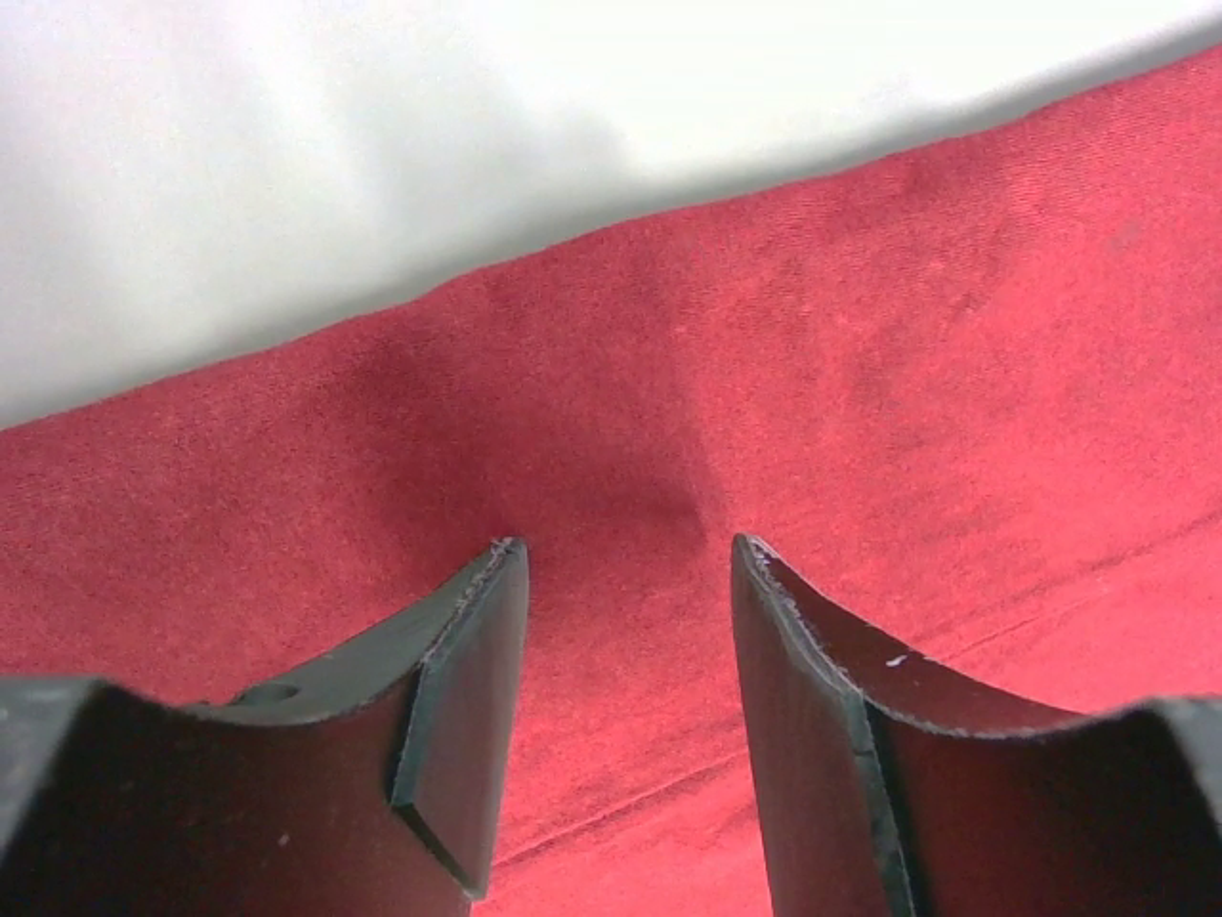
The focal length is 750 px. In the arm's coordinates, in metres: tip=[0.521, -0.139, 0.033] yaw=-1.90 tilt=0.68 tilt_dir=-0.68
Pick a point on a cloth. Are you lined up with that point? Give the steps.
Cloth: pixel (927, 367)
Where the gripper would land if lowered straight down: (614, 541)
Gap right in the picture ~ 0.071 m
Gap up in the picture ~ 0.034 m
Picture right, in the arm's axes = (cos(yaw), sin(yaw)) = (cos(-1.90), sin(-1.90)) = (-0.323, -0.946)
Picture up, in the arm's axes = (-sin(yaw), cos(yaw)) = (0.946, -0.323)
Move = gap right * picture right + gap up * picture up = 0.071 * (-0.323, -0.946) + 0.034 * (0.946, -0.323) = (0.009, -0.078) m
Goal = tip + move = (0.521, -0.139) + (0.009, -0.078) = (0.530, -0.217) m
Length of the move = sqrt(0.009**2 + (-0.078)**2) = 0.079 m
Lined up (within 0.02 m)? 0.079 >= 0.02, so no
